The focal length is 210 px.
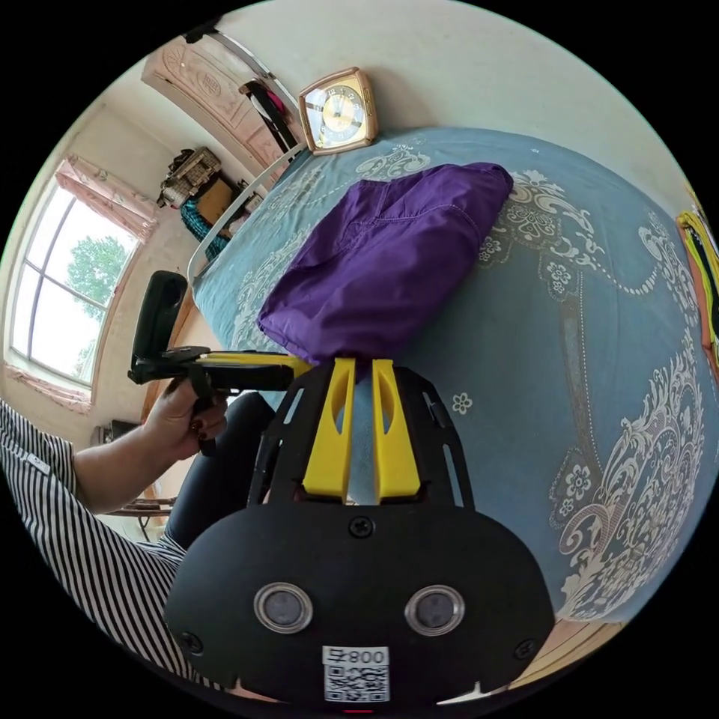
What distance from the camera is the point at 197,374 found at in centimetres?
14.9

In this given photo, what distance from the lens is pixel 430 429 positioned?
0.078 metres

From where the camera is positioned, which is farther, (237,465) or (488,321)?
(237,465)

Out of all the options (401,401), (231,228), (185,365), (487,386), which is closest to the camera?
(401,401)

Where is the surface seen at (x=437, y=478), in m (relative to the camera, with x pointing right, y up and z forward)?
(0.025, -0.038, 0.061)

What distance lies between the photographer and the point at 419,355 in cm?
22.7

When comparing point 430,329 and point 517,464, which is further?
point 430,329

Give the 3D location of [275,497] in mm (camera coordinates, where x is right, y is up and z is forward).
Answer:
(-26, -41, 53)

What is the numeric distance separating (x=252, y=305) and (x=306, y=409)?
0.407 m

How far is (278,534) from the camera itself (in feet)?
0.132

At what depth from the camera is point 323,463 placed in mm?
65

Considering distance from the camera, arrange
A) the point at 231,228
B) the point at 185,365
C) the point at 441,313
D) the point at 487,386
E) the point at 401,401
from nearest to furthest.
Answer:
1. the point at 401,401
2. the point at 185,365
3. the point at 487,386
4. the point at 441,313
5. the point at 231,228

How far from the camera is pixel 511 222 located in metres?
0.223

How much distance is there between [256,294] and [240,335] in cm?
9.7

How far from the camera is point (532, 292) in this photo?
190 mm

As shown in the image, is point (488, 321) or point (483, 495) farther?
point (488, 321)

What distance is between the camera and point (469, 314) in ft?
0.712

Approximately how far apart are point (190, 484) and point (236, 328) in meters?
0.315

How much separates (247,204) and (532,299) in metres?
2.162

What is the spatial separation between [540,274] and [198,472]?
54.1 cm

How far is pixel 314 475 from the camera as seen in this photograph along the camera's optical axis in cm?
6.1

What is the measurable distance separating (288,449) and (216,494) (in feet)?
0.944

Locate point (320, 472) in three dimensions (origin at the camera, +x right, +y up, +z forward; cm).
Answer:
(-1.4, -3.6, 6.3)
